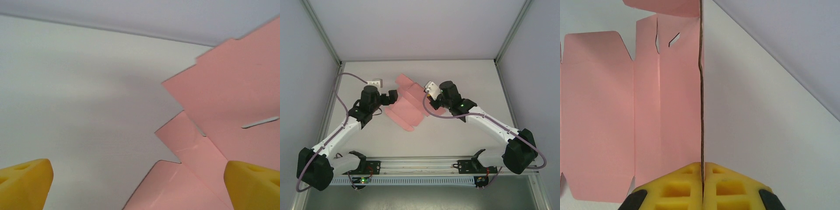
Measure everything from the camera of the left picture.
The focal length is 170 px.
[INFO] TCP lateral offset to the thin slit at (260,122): 0.114 meters to the right
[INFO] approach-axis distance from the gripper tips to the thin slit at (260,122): 0.072 meters
